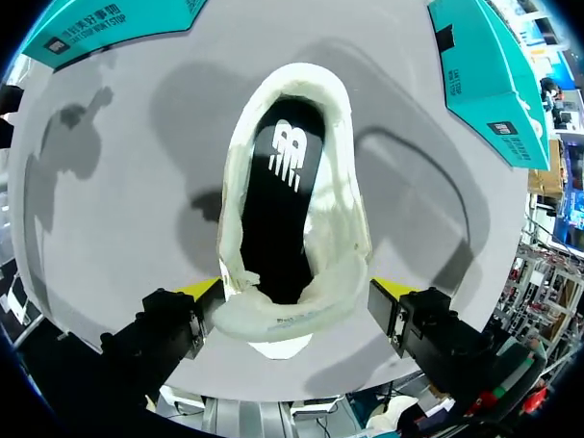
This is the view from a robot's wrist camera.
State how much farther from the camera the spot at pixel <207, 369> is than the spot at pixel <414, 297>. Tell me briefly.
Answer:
The gap is 18.3 cm.
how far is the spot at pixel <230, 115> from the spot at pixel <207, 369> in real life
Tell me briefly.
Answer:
Around 37.8 cm, point to point.
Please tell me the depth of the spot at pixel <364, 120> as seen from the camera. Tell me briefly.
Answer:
About 21.2 cm from the camera.
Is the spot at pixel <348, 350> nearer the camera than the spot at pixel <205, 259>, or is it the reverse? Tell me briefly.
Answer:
Going with the spot at pixel <205, 259>.
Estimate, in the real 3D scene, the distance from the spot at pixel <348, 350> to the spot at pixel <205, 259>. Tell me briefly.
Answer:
approx 27.3 cm
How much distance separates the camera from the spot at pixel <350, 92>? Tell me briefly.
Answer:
Somewhere near 20.2 cm.
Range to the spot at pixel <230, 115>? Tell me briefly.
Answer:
It's 18.9 cm away.
